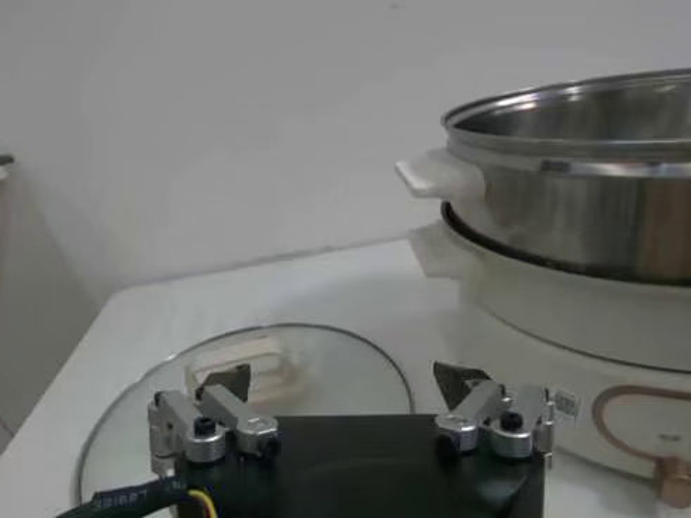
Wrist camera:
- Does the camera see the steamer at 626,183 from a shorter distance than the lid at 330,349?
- Yes.
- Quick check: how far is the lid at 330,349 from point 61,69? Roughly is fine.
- Around 50 cm.
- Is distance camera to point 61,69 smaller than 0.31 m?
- No.
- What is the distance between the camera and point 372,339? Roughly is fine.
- About 48 cm.
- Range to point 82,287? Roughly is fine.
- Depth: 68 cm.
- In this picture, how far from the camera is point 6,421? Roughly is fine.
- About 75 cm from the camera.
